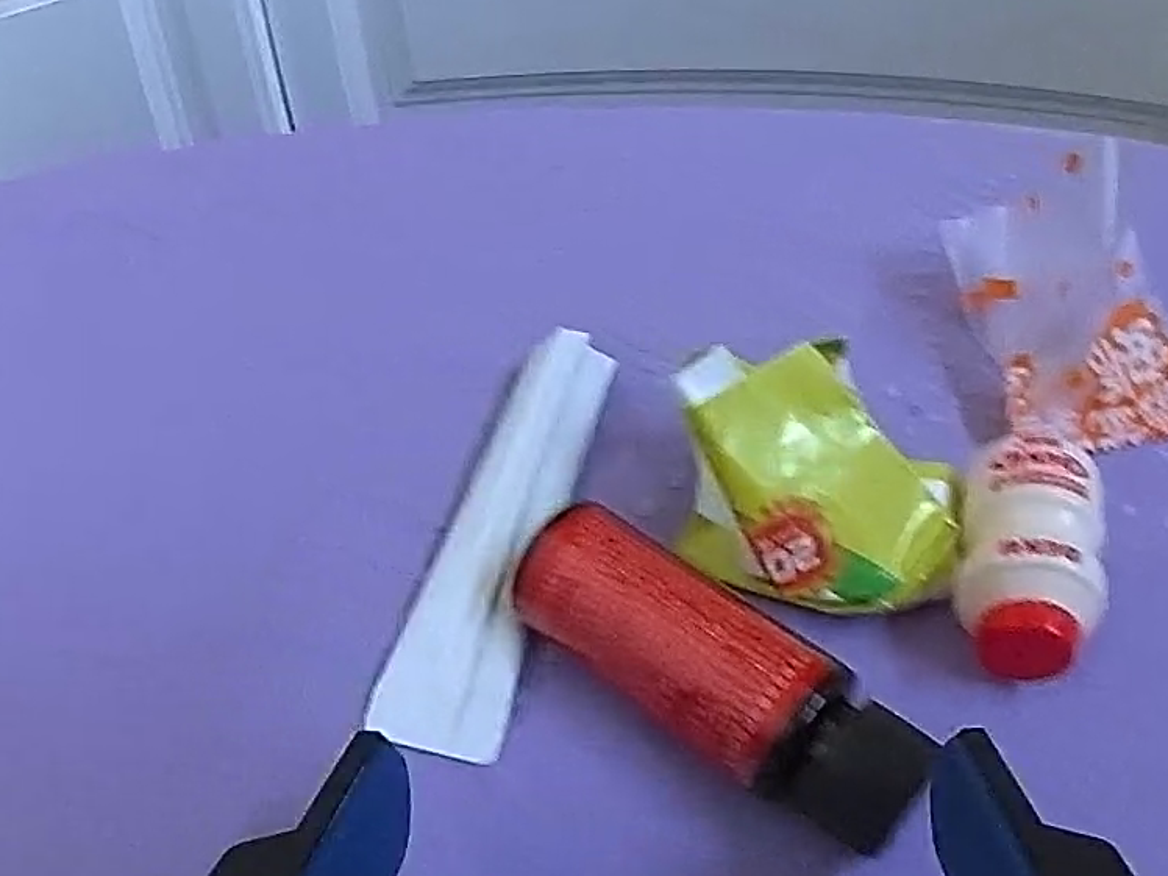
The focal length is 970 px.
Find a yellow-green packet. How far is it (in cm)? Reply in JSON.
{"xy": [812, 509], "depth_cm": 14.8}
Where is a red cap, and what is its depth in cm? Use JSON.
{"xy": [1022, 644], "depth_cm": 14.2}
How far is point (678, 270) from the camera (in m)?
0.236
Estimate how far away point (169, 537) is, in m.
0.181
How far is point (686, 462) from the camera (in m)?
0.190
